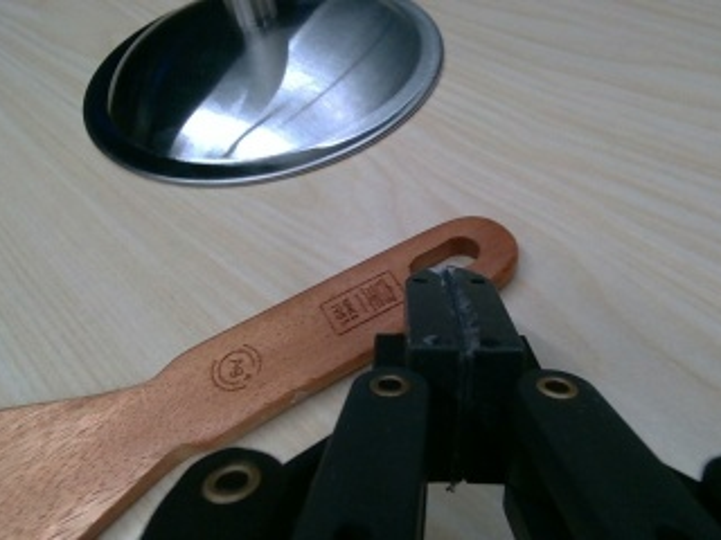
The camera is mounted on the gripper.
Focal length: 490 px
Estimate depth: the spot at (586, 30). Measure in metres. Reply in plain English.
I'd estimate 0.194 m.
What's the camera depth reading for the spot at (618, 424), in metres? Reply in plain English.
0.059 m.
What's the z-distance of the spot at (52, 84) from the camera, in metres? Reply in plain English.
I'd say 0.221 m.
